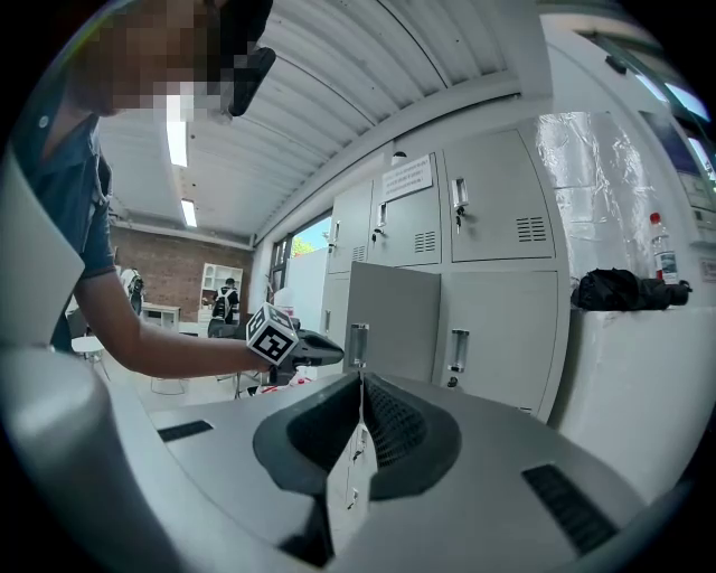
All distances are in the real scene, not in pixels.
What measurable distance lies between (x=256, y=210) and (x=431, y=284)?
150.76 inches

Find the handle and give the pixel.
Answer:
(359, 343)

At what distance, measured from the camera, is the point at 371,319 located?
1.291 feet

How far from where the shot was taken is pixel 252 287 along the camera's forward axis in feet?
13.433

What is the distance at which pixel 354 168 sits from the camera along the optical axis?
1.620m

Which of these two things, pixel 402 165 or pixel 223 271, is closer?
pixel 402 165

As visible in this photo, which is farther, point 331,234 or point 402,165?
point 331,234

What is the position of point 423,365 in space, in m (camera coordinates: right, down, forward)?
(0.183, 0.222, 0.441)

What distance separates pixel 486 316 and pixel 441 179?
45.3 centimetres

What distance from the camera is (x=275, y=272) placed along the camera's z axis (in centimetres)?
383.8

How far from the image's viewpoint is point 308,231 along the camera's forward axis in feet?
9.857

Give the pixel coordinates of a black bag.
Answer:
(621,290)

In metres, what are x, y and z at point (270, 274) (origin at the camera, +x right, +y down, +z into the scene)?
(-2.239, -0.326, 3.956)

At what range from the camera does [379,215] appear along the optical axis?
2.162 ft

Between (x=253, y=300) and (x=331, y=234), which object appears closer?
(x=331, y=234)

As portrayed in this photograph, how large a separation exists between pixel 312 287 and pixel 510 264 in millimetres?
2454

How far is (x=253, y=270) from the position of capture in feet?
13.534

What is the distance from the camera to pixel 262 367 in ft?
0.938

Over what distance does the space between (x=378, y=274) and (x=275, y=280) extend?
3.966 m
